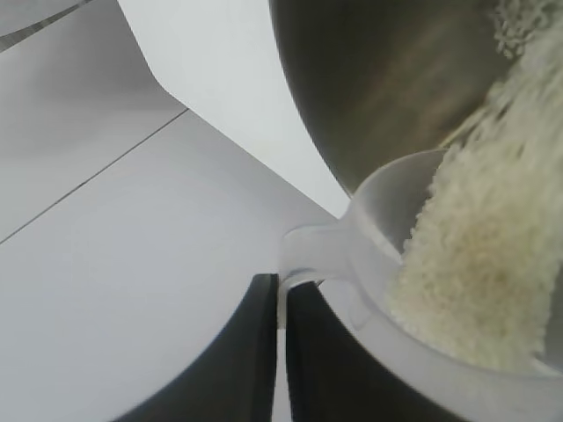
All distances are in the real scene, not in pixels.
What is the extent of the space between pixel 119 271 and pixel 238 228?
0.149 meters

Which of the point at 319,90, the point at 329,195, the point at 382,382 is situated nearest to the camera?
the point at 382,382

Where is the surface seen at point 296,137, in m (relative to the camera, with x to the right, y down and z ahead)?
(0.009, -0.057, 0.418)

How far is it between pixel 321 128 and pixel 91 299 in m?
0.437

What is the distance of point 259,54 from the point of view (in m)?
0.380

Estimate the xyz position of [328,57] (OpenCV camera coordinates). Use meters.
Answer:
(0.016, -0.053, 0.171)

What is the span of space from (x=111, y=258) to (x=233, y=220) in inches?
6.11

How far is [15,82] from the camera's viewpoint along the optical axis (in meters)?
0.765

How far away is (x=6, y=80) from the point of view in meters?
0.767

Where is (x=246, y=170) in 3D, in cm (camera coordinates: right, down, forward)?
(-5.4, -3.8, 60.8)

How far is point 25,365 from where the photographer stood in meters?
0.478

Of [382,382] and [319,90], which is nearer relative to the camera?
[382,382]

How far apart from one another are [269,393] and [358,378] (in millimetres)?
14

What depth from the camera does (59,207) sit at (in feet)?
2.002

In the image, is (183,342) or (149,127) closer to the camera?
(183,342)

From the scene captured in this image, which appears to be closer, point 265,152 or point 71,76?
point 265,152

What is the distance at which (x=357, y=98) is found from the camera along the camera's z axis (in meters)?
0.182

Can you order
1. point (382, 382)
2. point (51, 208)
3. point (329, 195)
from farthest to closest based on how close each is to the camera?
point (51, 208) → point (329, 195) → point (382, 382)

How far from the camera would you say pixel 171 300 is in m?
0.499

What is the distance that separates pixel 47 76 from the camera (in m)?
0.772

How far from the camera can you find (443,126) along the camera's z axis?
0.184 meters

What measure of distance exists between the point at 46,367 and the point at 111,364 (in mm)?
72

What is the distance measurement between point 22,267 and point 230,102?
1.097 ft
